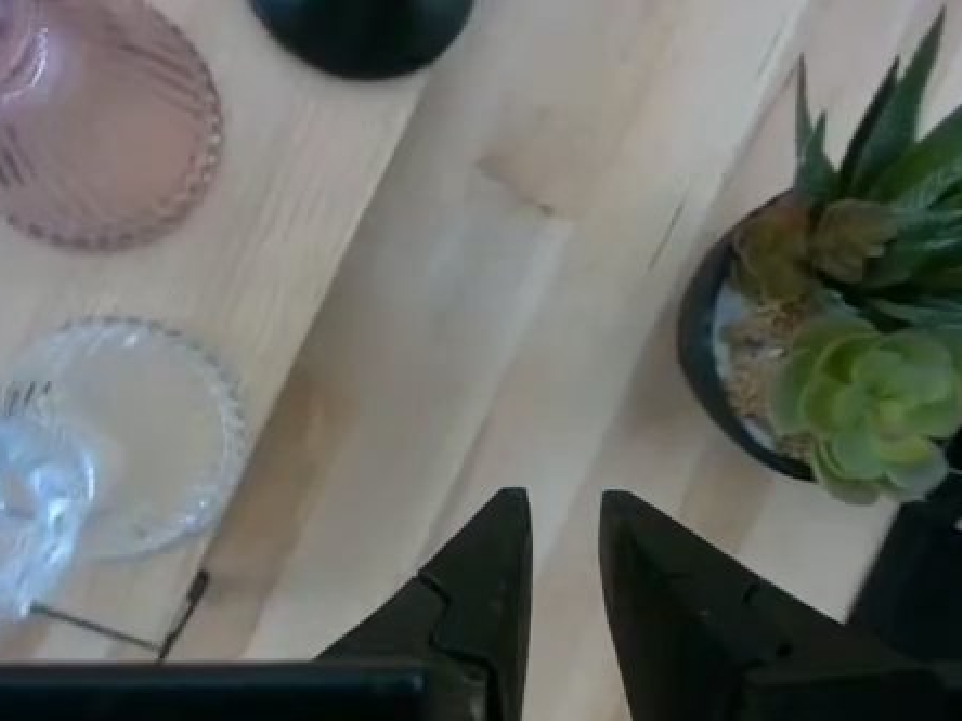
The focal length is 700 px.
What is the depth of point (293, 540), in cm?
27.9
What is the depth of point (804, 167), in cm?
22.4
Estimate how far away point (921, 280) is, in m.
0.220
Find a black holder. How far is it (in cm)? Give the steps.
Location: (365, 40)
Endpoints: (278, 40), (453, 40)
Apparent span = 453 - 278 = 175 px
Physical span ~ 5.5 cm
Distance from the camera = focal length * physical span / apparent span = 700 * 5.5 / 175 = 22.0 cm
